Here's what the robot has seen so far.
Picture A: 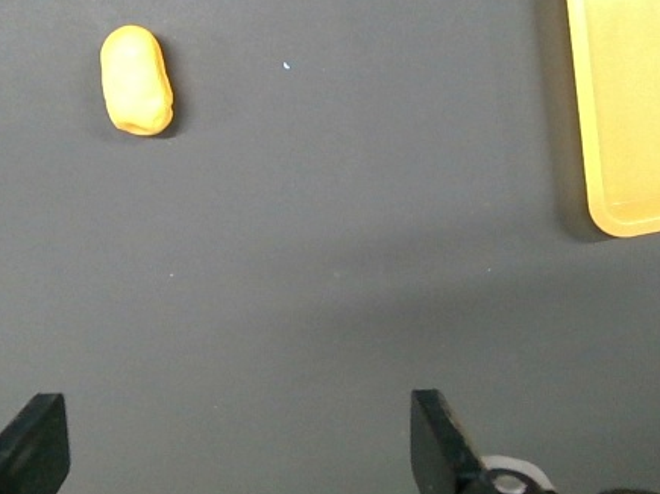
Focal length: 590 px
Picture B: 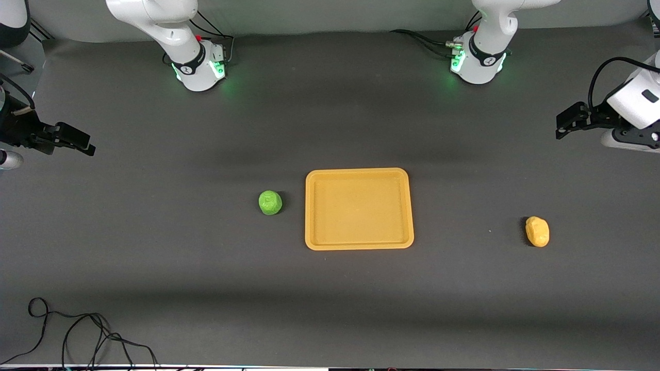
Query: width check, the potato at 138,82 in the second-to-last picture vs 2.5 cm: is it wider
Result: yes
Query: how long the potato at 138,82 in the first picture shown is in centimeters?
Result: ~9.1 cm
